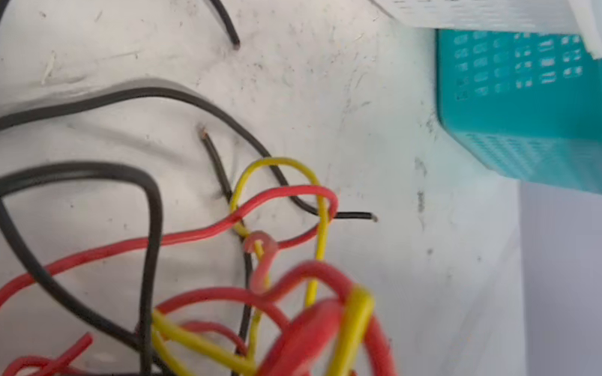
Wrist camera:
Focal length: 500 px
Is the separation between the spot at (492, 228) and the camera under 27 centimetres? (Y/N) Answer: N.
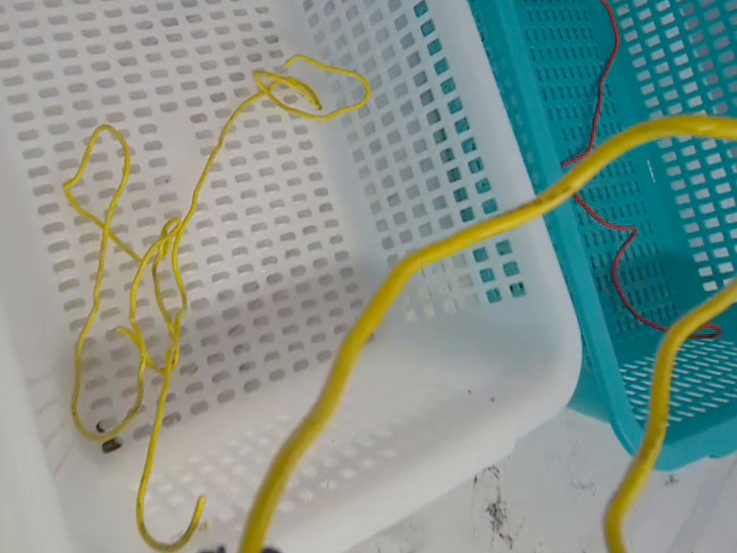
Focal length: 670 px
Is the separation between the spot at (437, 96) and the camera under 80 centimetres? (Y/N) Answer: Y.
